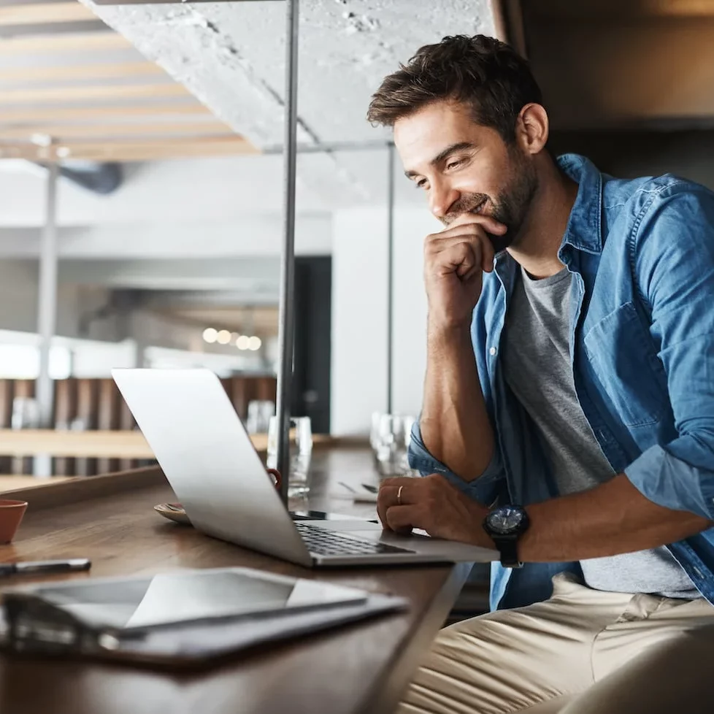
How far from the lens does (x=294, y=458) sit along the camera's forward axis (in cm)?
192

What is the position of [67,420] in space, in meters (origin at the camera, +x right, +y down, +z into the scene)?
(-1.88, 0.41, 5.48)

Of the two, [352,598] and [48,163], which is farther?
[48,163]

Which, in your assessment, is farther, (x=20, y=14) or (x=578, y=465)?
(x=20, y=14)

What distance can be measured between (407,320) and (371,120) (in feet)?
10.4

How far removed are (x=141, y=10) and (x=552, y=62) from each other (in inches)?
63.6

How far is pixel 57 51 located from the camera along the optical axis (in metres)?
3.48

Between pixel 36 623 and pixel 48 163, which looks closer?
pixel 36 623

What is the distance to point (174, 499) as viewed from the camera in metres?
1.61

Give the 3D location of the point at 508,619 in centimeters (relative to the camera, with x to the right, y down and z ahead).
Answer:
(25, 43, 138)

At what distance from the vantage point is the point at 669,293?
1.22m

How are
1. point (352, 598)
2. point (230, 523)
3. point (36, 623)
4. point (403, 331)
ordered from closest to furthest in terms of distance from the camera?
point (36, 623)
point (352, 598)
point (230, 523)
point (403, 331)

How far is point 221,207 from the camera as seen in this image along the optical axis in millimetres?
5531

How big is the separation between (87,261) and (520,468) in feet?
18.6

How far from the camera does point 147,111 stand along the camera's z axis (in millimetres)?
4242

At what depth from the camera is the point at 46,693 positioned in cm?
53

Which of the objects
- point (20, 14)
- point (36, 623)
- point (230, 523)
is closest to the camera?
point (36, 623)

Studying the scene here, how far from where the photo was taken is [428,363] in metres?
1.61

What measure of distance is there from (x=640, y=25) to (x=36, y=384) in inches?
165

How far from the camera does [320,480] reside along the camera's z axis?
7.55 ft

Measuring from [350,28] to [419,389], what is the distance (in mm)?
2770

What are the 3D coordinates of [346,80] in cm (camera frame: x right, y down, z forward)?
(-3, -85, 261)

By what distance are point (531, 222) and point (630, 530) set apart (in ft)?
2.24
